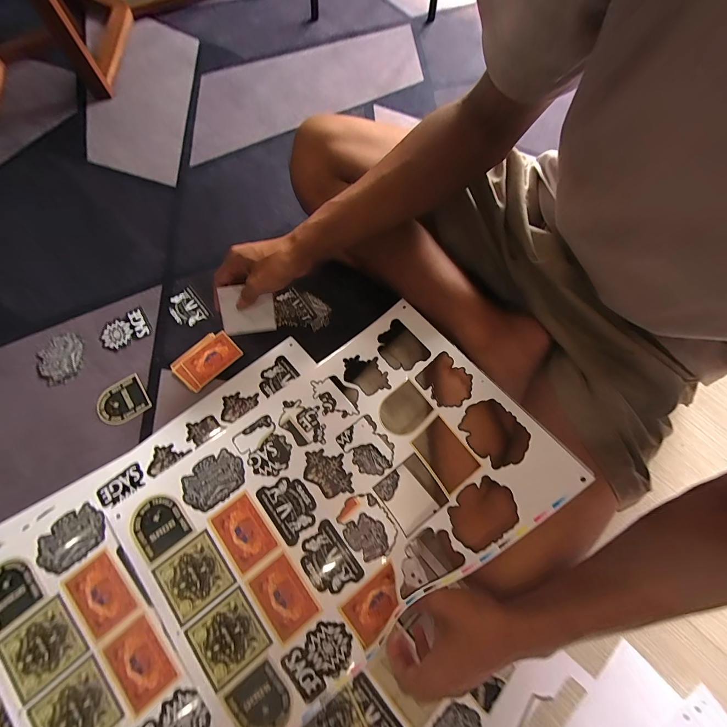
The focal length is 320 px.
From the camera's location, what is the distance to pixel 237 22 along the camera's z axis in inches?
29.14

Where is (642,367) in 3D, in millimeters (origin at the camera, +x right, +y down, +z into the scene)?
(320, 5, 368)

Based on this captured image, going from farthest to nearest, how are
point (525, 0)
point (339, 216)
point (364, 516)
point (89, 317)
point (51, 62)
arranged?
point (51, 62), point (89, 317), point (364, 516), point (339, 216), point (525, 0)

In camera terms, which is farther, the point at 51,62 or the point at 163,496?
the point at 51,62

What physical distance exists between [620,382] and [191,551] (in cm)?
54.9

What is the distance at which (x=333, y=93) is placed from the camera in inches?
27.07

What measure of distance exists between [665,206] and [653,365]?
0.664 feet

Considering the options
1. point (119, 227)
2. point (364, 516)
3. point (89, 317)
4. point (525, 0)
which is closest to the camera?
point (525, 0)

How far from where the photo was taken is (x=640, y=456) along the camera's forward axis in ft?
1.166

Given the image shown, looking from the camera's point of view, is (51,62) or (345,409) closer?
(345,409)

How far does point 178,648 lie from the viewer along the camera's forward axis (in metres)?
0.358

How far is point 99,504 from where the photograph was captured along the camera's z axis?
0.399 meters

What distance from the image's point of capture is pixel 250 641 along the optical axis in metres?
0.363

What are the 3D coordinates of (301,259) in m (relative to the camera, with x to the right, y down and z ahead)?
(-0.075, -0.125, 0.384)

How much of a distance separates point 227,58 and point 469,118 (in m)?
0.672

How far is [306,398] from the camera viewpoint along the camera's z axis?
452 mm

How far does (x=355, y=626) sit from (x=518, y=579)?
0.195 metres

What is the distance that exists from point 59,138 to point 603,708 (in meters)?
1.232

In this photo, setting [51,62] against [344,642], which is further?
[51,62]

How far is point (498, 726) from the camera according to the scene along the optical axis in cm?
37.7

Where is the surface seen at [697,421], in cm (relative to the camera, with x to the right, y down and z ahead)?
(54.2, 9.4, 52.0)

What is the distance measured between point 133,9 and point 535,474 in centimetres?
117.4

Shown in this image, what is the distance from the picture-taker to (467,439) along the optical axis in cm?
38.1
